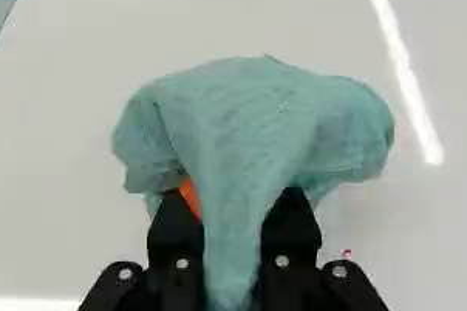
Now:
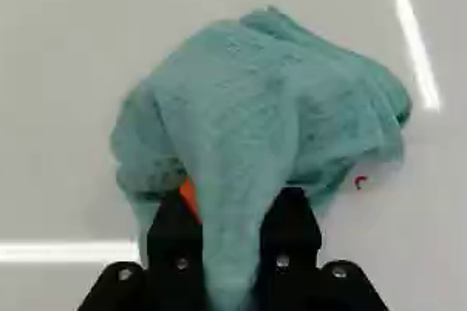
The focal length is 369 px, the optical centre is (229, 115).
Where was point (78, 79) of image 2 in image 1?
[122, 164]
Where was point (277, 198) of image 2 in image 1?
moved
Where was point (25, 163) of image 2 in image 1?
[82, 234]
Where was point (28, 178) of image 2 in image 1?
[84, 247]
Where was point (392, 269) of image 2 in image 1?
out of view
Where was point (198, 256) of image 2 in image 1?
moved
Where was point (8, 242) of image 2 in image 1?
[69, 300]
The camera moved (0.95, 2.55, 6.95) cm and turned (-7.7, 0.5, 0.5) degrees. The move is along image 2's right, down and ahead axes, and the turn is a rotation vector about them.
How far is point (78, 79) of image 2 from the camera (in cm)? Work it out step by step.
In image 1: (122, 164)
Lens distortion: small
Corrected for the turn = (122, 164) rotated by (7.7, -0.5, -0.5) degrees = (120, 115)
Disparity in x = 120 - 78 = 42 px
Pixels from centre = 120 - 229 = -109 px
Depth = (focal length × move right - pixels from centre × move ahead) / disparity = (369 × 0.95 - (-109) × 6.95) / 42 = (350.55 - (-757.55)) / 42 = 1108.1 / 42 = 26.4 cm
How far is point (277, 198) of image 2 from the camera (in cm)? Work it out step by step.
In image 1: it moved, so can't triangulate
Depth by eye ≈ 14.9 cm
